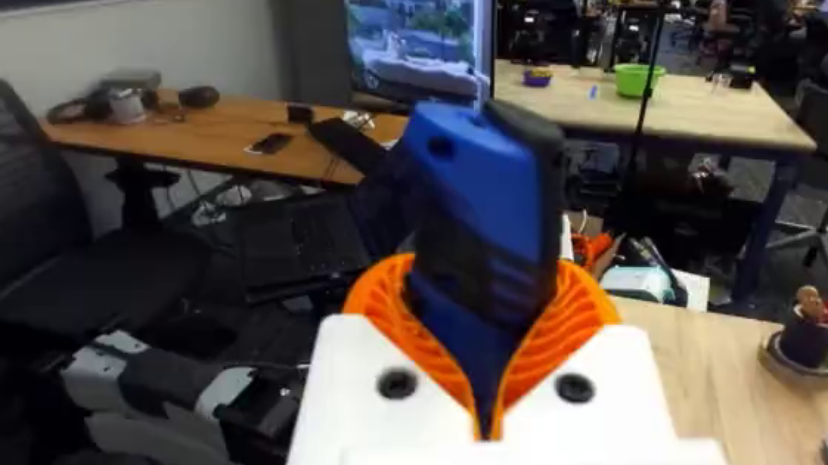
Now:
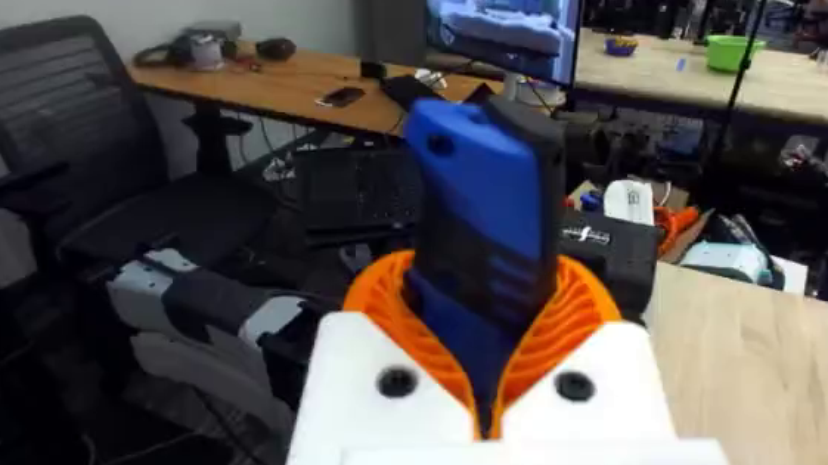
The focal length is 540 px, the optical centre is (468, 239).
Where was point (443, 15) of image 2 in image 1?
[366, 61]
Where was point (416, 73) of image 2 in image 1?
[344, 115]
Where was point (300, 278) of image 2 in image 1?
[240, 323]
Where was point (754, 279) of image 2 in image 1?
[660, 298]
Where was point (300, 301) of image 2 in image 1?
[250, 371]
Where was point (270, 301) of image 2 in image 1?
[222, 374]
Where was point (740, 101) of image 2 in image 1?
[646, 125]
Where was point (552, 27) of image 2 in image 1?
[469, 72]
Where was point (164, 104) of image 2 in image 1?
[84, 160]
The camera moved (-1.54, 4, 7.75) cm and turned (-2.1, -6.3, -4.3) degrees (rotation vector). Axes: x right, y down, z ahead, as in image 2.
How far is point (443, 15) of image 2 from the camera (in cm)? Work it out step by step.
Same point in image 1: (366, 61)
Lens distortion: small
With the camera's turn undone = (366, 61) rotated by (2.1, 6.3, 4.3) degrees = (440, 36)
Shift in y = 36 - 15 = 21 px
Pixels from centre = 36 - 239 = -203 px
Depth = (focal length · move down - pixels from centre · move ahead) / shift = (540 · 4 - (-203) · 7.75) / 21 = (2160 - (-1573.25)) / 21 = 3733.25 / 21 = 177.8 cm
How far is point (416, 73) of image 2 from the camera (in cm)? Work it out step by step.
Same point in image 1: (344, 115)
Lens distortion: small
With the camera's turn undone = (344, 115) rotated by (2.1, 6.3, 4.3) degrees = (415, 90)
Shift in y = 90 - 73 = 17 px
Pixels from centre = 90 - 239 = -149 px
Depth = (focal length · move down - pixels from centre · move ahead) / shift = (540 · 4 - (-149) · 7.75) / 17 = (2160 - (-1154.75)) / 17 = 3314.75 / 17 = 195.0 cm
